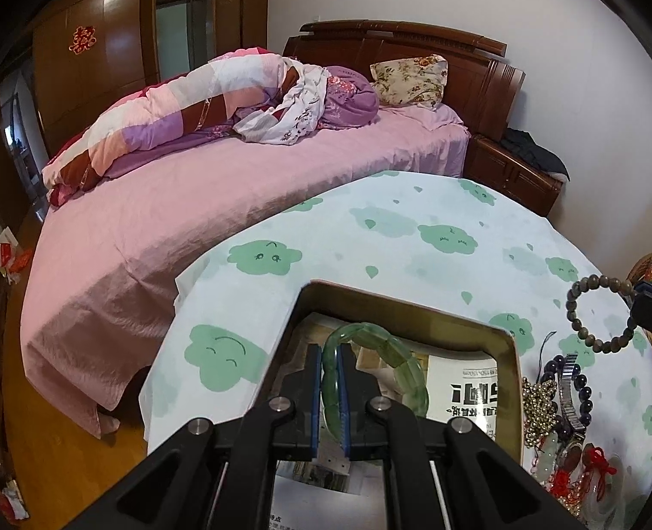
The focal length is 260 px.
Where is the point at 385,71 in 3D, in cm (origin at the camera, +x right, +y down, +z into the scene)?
(34.8, -115.1, 122.0)

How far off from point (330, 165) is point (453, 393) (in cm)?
67.4

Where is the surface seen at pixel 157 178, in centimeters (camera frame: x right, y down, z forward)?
(-50.9, -27.4, 65.4)

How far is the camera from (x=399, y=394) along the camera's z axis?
0.500ft

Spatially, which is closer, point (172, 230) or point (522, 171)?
point (172, 230)

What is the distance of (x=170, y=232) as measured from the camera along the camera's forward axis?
0.492 meters

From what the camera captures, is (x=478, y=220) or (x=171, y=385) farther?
(x=478, y=220)

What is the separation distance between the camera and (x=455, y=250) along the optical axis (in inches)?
9.93

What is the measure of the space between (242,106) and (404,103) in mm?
840

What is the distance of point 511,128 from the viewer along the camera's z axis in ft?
3.735

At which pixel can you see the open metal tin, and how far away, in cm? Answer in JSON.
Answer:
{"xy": [507, 374], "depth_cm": 13.4}

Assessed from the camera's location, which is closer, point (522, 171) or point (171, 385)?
point (171, 385)

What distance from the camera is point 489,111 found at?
3.396ft

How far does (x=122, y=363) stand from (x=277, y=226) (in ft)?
1.945

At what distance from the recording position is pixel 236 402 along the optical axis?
5.57 inches

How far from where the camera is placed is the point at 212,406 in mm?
137

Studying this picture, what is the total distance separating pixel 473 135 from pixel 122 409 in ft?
6.394

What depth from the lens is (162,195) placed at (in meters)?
0.585

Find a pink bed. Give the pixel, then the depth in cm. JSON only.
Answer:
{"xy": [237, 194], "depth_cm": 58.5}

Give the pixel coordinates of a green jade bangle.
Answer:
(392,357)
